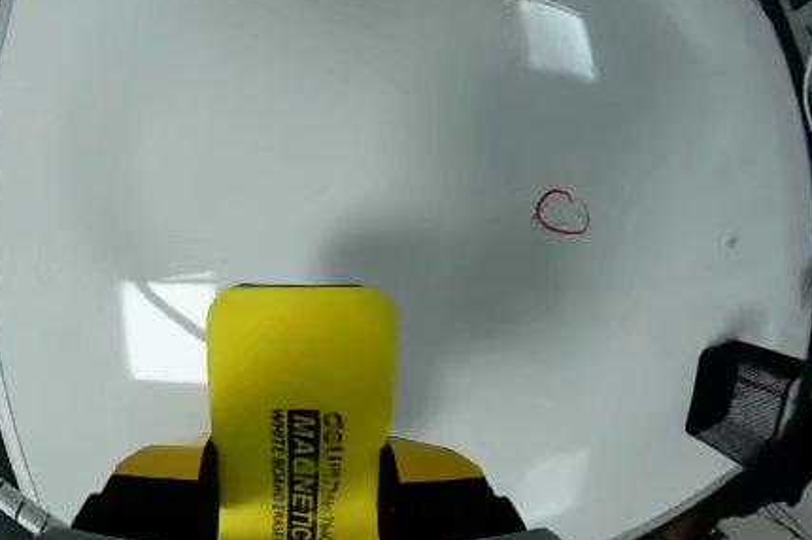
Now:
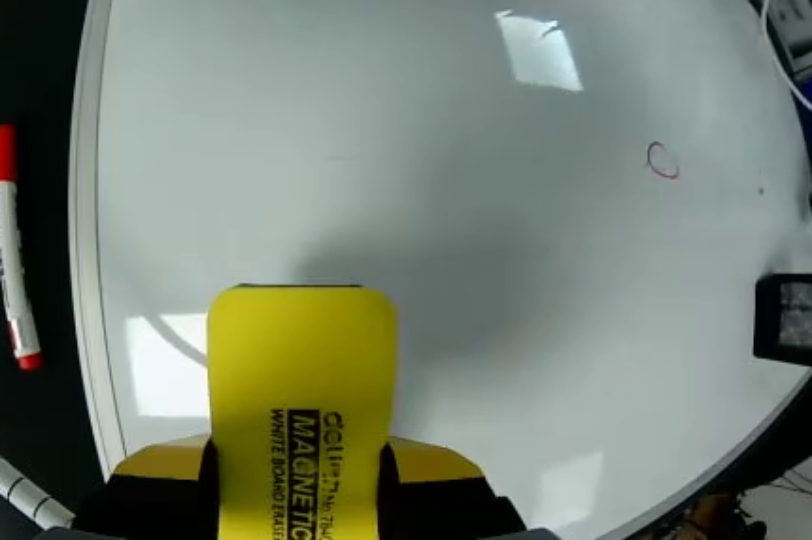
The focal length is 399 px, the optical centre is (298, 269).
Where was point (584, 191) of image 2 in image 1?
[422, 257]
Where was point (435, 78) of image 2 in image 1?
[247, 134]
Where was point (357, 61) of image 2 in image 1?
[172, 123]
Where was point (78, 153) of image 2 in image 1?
out of view
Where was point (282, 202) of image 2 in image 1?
[100, 264]
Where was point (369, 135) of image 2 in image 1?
[171, 202]
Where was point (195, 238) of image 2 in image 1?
[45, 288]
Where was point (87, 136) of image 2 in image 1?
out of view
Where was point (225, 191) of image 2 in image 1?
[63, 251]
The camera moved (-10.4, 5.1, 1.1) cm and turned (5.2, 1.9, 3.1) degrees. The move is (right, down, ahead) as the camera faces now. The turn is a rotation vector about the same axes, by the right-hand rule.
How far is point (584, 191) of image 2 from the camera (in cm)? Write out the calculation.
Same point in image 1: (422, 257)
Lens distortion: too large to triangulate
Depth: about 17.6 cm
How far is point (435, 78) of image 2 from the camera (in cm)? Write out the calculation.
Same point in image 1: (247, 134)
Lens distortion: too large to triangulate
Depth: about 17.9 cm
